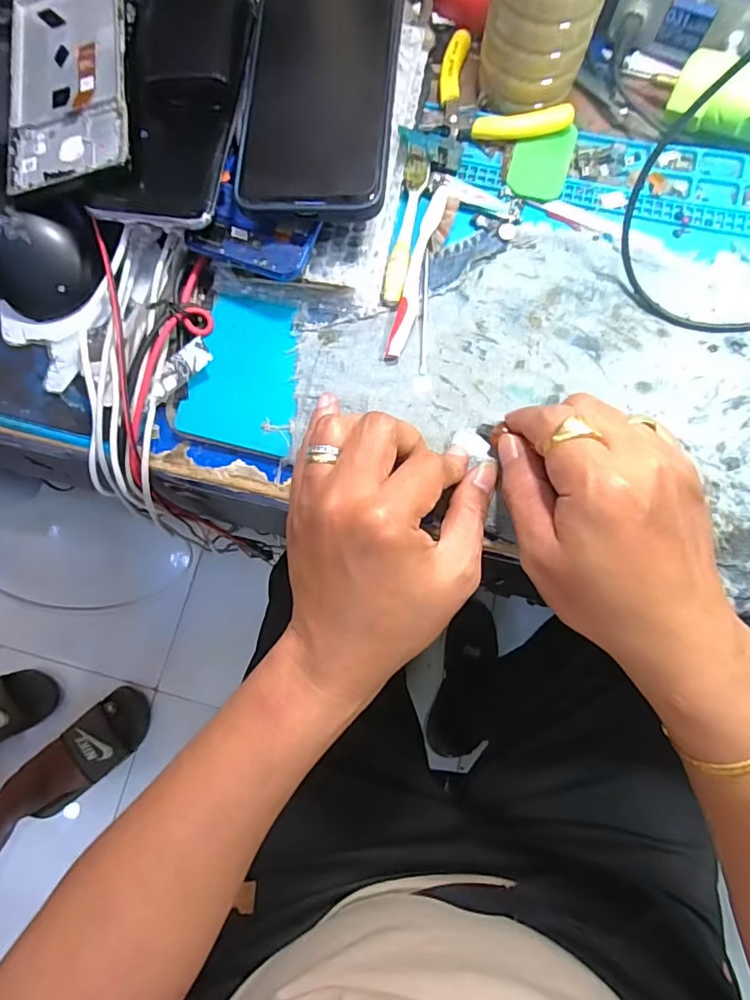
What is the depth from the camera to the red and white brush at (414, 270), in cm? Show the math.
Edge pixels: (442, 184), (392, 361)
True size across the line of sight ≈ 10.9 cm
Apparent size = √((442 - 392)² + (361 - 184)²) = 184 px
Focal length ≈ 520 px
Depth = focal length · true size / apparent size = 520 · 10.9 / 184 = 30.8 cm
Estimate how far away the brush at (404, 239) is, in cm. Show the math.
Edge pixels: (420, 154), (390, 307)
True size across the line of sight ≈ 9.2 cm
Apparent size = √((420 - 390)² + (307 - 154)²) = 156 px
Depth = focal length · true size / apparent size = 520 · 9.2 / 156 = 30.7 cm
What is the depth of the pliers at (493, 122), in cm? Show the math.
Edge pixels: (448, 42), (570, 128)
True size across the line of sight ≈ 9.3 cm
Apparent size = √((570 - 448)² + (128 - 42)²) = 149 px
Depth = focal length · true size / apparent size = 520 · 9.3 / 149 = 32.5 cm
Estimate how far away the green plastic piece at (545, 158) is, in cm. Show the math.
Edge pixels: (572, 124), (513, 195)
True size across the line of sight ≈ 5.7 cm
Apparent size = √((572 - 513)² + (195 - 124)²) = 92 px
Depth = focal length · true size / apparent size = 520 · 5.7 / 92 = 32.2 cm
